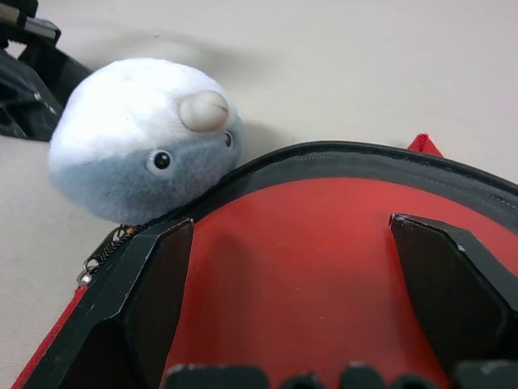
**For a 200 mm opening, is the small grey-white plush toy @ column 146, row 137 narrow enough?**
Yes

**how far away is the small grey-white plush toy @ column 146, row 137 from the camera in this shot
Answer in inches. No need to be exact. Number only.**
5

